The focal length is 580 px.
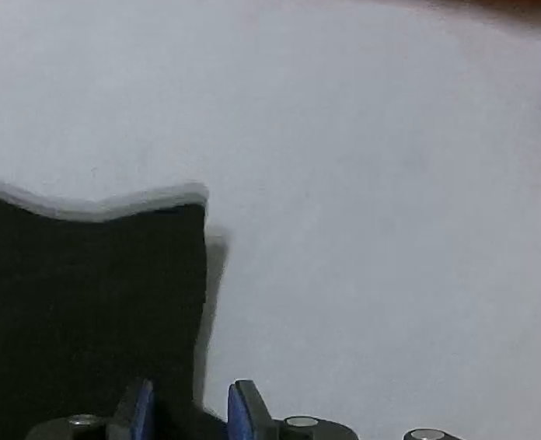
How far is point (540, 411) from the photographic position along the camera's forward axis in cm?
17.4

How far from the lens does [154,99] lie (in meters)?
0.344

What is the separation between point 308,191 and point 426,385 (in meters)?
0.109

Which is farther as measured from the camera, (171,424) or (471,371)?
(471,371)

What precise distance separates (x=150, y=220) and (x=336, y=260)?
77 mm

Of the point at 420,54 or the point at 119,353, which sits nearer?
the point at 119,353

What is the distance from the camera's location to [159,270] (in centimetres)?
22.1

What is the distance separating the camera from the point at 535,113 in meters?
0.294

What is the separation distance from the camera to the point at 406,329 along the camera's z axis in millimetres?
206

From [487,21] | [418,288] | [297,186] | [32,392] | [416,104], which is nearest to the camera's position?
[32,392]

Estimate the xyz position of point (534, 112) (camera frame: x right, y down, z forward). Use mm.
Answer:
(148, -61, 296)

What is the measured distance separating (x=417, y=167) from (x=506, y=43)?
15.2 centimetres

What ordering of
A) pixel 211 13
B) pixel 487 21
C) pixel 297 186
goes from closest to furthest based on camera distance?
1. pixel 297 186
2. pixel 487 21
3. pixel 211 13

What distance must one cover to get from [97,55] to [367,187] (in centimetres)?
24.5

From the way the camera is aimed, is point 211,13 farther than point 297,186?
Yes

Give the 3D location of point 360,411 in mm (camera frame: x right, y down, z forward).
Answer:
(31, 62, 183)

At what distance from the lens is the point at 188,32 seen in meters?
0.411

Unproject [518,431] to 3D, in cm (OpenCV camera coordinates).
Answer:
(8.4, 6.7, 17.0)

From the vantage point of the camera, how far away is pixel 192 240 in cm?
22.9

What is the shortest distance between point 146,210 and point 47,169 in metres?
0.100

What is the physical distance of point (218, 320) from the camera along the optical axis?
8.56 inches

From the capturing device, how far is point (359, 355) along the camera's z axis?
200mm

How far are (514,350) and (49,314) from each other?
17.6 cm
